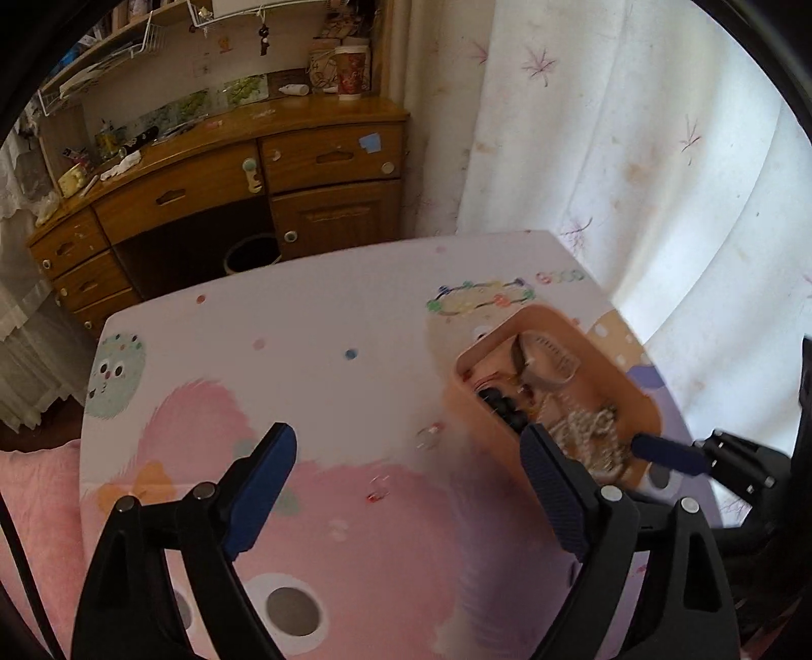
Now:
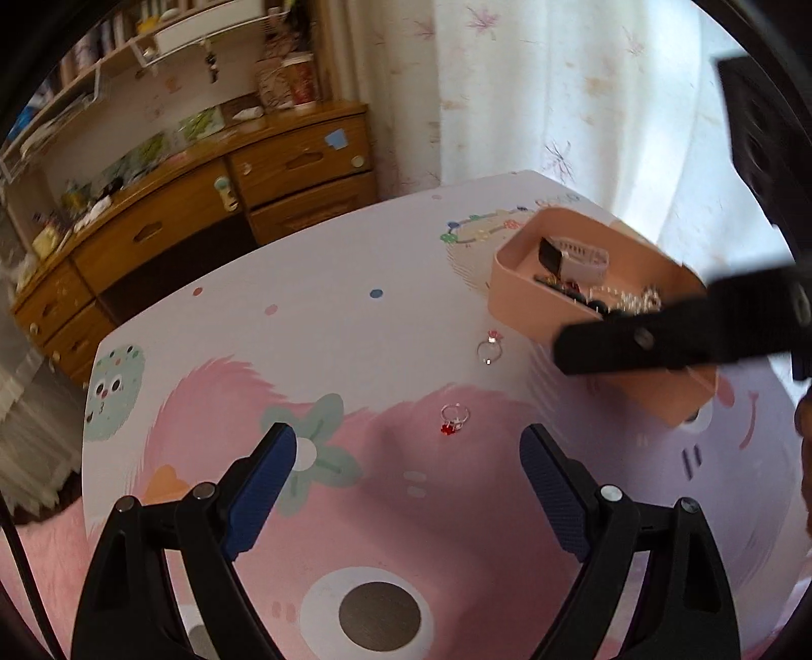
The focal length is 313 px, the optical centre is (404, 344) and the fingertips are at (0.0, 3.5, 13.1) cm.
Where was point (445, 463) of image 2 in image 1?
[364, 522]
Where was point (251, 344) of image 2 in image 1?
[237, 372]
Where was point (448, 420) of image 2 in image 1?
[375, 490]
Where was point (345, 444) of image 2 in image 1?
[293, 486]
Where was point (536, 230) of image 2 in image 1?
[513, 327]
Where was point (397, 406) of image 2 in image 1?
[338, 466]
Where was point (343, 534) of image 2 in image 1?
[281, 550]
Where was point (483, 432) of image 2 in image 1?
[400, 507]
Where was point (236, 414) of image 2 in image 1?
[217, 435]
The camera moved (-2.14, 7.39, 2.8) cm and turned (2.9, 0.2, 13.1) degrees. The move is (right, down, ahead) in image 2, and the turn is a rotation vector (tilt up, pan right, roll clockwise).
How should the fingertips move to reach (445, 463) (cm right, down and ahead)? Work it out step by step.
Same point in image 1: (364, 522)
Lens distortion: too large to triangulate
Depth ≈ 16.1 cm
Right of the camera ≈ 2.2 cm
Down from the camera ≈ 6.5 cm
From the fingertips = (right, down, depth) - fingertips = (2.2, 6.5, 16.1) - (0.0, 3.5, 13.1) = (2.2, 3.0, 3.0) cm
Between the fingers? no
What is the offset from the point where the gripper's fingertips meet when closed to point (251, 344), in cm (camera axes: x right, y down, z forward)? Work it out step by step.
Same point in image 1: (237, 372)
Lens distortion: too large to triangulate
Depth ≈ 22.2 cm
Right of the camera ≈ -11.9 cm
Down from the camera ≈ 0.0 cm
From the fingertips = (right, down, depth) - fingertips = (-11.9, 0.0, 22.2) - (0.0, 3.5, 13.1) = (-11.9, -3.5, 9.1) cm
Between the fingers? no
